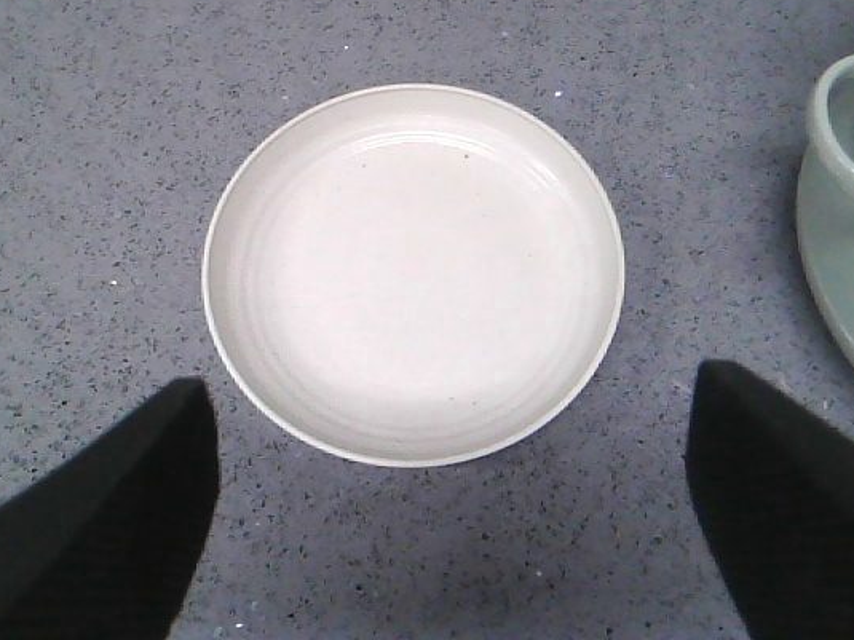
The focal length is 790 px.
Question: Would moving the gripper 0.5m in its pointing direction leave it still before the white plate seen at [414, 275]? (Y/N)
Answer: N

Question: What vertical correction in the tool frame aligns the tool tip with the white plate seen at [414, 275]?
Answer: down 9.2cm

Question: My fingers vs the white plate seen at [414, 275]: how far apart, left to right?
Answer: left 1.4cm

